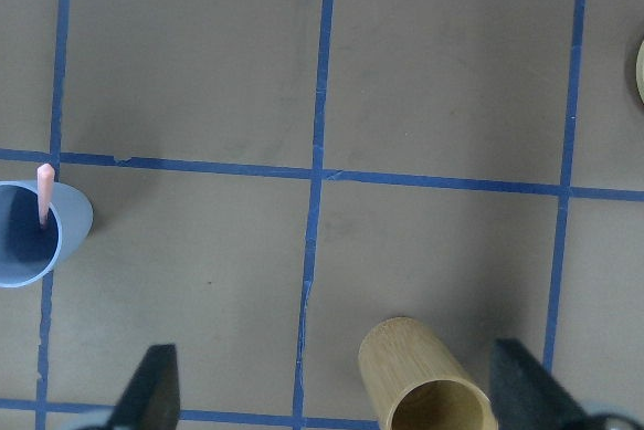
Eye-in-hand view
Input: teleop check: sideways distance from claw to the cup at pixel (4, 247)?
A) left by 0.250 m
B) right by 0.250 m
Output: A) left by 0.250 m
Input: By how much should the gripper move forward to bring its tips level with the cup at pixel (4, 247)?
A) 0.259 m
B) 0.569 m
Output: A) 0.259 m
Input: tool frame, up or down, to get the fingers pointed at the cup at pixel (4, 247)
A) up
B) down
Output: B) down
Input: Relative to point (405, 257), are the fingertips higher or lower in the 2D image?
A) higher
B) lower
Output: B) lower
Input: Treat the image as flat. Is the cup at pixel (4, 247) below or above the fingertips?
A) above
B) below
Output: A) above
